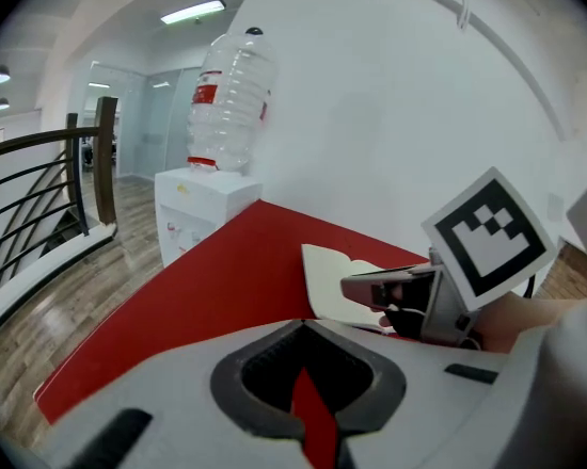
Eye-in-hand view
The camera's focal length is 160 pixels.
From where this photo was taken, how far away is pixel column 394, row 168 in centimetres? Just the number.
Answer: 56.1
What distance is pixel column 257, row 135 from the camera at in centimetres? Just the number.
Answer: 60.1
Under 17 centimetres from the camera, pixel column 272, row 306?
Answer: No
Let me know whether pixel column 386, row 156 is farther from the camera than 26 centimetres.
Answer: Yes
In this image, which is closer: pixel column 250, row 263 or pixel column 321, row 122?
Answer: pixel column 250, row 263
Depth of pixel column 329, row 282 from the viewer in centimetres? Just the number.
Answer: 31.6
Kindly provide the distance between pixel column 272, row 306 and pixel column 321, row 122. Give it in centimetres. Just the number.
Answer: 64.2
